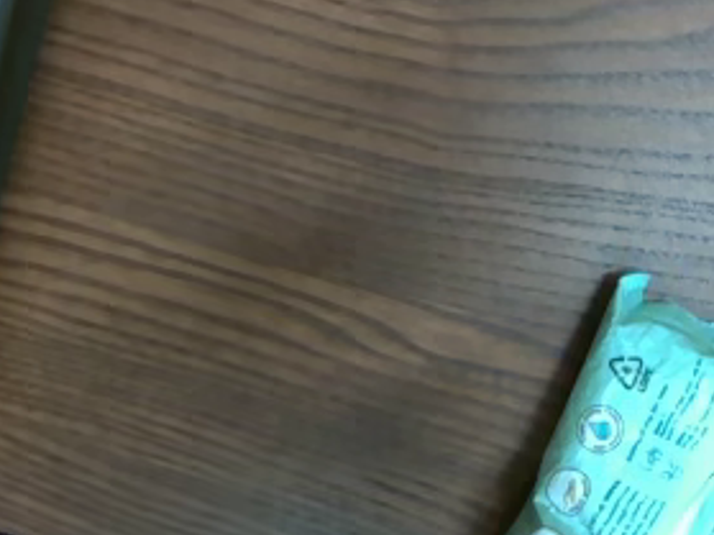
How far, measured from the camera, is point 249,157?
0.257m

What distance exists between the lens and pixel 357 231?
0.253m

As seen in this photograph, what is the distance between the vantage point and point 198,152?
25.9cm

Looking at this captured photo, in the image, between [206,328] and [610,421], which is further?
[206,328]

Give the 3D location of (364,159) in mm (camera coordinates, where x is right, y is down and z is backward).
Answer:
(3, -32, -251)

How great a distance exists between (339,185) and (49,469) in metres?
0.130

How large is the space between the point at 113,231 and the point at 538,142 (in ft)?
0.435

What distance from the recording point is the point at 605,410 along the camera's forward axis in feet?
0.714

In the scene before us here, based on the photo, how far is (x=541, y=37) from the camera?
0.789ft

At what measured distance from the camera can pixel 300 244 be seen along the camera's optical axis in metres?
0.256

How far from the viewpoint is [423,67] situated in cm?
24.7

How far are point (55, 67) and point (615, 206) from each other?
0.175 m

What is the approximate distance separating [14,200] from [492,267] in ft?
0.492

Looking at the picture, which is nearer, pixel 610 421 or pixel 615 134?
pixel 610 421

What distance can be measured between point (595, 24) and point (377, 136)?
0.071 metres

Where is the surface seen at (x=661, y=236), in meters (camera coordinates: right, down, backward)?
(0.090, -0.009, -0.237)

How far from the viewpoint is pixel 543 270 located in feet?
0.800

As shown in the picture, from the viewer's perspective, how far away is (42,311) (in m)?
0.271

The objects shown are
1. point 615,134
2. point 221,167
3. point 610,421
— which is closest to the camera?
point 610,421

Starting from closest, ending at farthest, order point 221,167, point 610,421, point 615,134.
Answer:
point 610,421
point 615,134
point 221,167

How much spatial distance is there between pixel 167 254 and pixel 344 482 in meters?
0.089

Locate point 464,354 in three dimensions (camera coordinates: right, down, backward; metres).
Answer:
(0.033, 0.026, -0.249)

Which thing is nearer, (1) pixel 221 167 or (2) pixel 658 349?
(2) pixel 658 349
